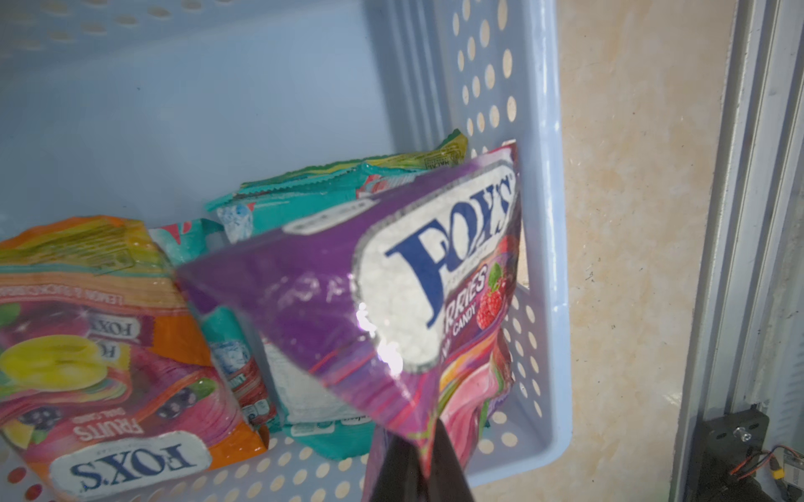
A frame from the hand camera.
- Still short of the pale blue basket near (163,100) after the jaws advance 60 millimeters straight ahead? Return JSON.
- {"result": true}
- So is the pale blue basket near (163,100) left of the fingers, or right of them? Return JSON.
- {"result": "left"}
